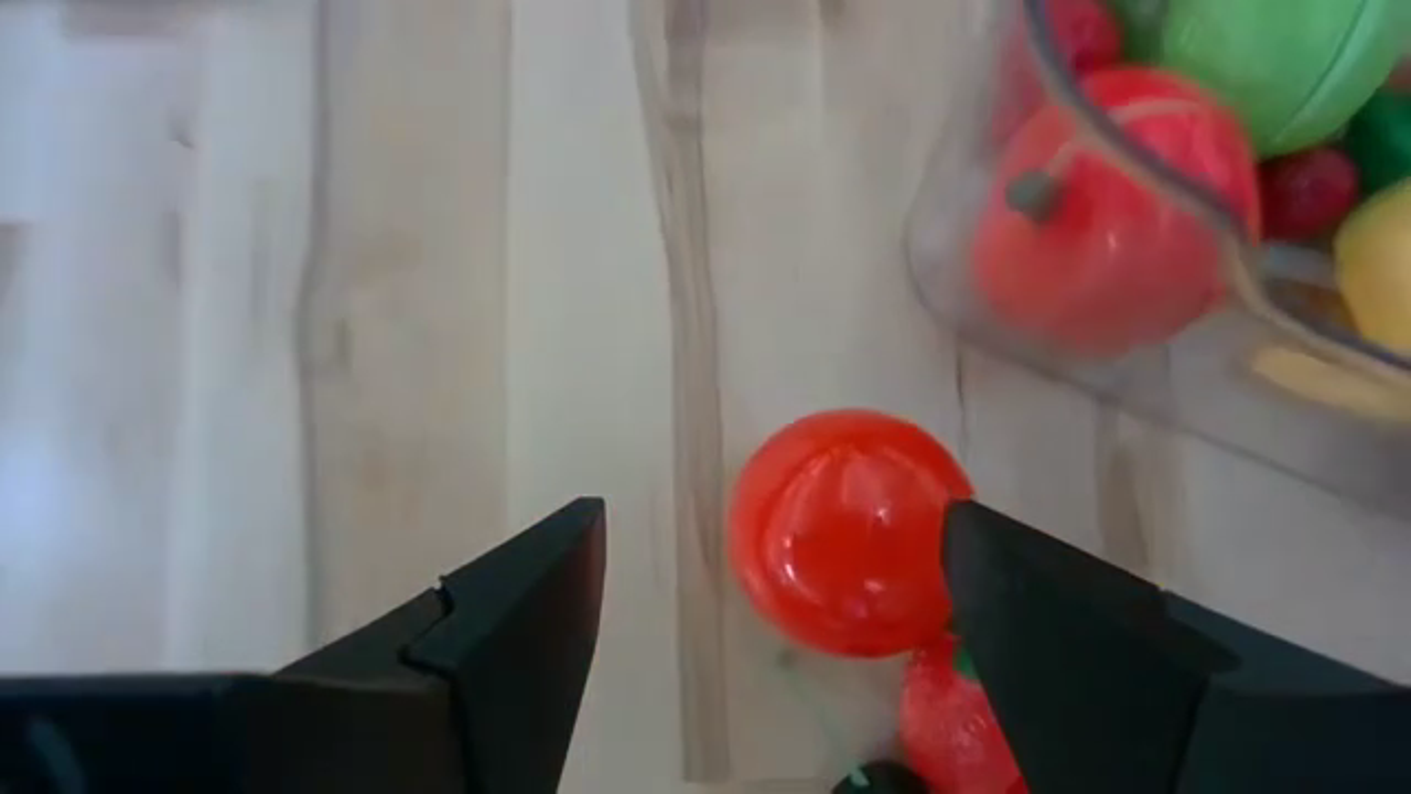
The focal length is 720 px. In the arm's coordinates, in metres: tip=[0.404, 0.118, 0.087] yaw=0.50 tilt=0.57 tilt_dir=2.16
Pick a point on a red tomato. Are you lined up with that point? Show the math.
Red tomato: at (849, 532)
Going straight down, the gripper lands at: (773, 537)
Offset right in the picture ≈ 0.015 m
Offset up in the picture ≈ 0.001 m
Picture right, in the arm's axes = (cos(yaw), sin(yaw)) = (cos(0.50), sin(0.50)) = (0.878, 0.479)
Picture up, in the arm's axes = (-sin(yaw), cos(yaw)) = (-0.479, 0.878)
Move = offset right × picture right + offset up × picture up = 0.015 × (0.878, 0.479) + 0.001 × (-0.479, 0.878) = (0.013, 0.008) m
Goal = tip + move = (0.404, 0.118) + (0.013, 0.008) = (0.417, 0.126) m
Distance to move = √(0.013² + 0.008²) = 0.015 m
Lined up (within 0.02 m)? 0.015 < 0.02, so yes
